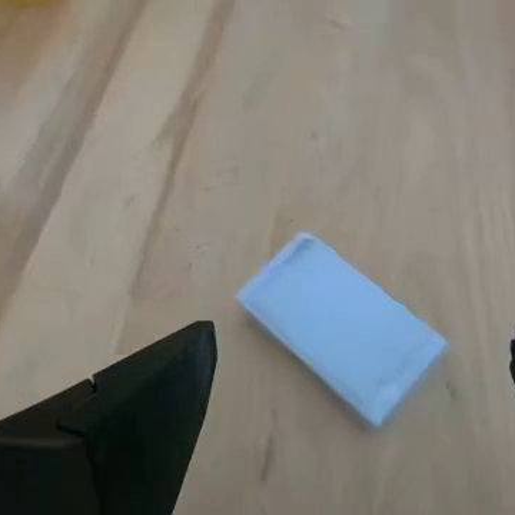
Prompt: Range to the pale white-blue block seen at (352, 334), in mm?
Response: 159 mm.

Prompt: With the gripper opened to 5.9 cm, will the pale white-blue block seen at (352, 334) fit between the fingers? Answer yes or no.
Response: Yes.

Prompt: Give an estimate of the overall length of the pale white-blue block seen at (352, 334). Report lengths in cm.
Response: 6.6 cm.

